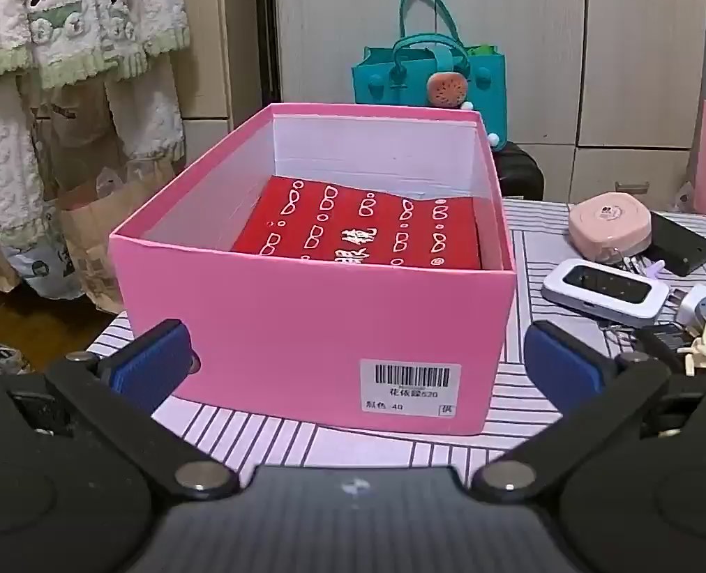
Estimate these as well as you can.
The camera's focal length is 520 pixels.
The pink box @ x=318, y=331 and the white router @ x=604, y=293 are 236 millimetres apart.
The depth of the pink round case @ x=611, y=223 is 425 millimetres.
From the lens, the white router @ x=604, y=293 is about 364 millimetres away.
